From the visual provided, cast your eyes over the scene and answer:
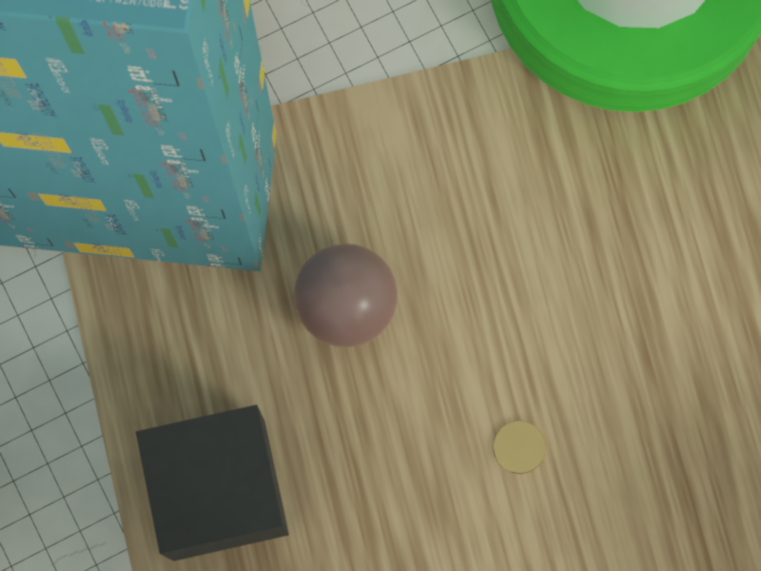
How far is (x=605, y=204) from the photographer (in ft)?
2.379

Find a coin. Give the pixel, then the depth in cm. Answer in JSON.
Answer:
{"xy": [519, 447], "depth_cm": 70.3}

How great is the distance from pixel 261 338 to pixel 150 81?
0.236 meters

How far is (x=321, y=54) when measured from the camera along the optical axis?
739 millimetres

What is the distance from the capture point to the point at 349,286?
678 mm

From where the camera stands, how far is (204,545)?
2.166 feet

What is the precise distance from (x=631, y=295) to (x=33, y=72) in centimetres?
30.1

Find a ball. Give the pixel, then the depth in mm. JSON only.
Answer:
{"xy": [345, 295], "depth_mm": 677}

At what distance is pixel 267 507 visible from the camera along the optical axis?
65.5 centimetres

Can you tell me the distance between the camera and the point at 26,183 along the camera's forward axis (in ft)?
2.024

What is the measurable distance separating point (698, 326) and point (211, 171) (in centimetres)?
23.1

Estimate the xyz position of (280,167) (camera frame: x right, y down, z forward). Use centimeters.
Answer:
(-4.0, -4.7, 72.8)

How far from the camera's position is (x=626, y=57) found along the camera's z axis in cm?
70.1

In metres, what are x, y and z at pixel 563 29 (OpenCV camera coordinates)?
(0.071, -0.099, 0.703)

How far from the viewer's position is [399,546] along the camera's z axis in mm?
697

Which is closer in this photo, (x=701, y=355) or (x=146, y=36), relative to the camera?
(x=146, y=36)

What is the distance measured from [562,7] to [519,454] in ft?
0.570

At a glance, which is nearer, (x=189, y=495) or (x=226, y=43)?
(x=226, y=43)

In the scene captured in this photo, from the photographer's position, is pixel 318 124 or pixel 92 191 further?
pixel 318 124
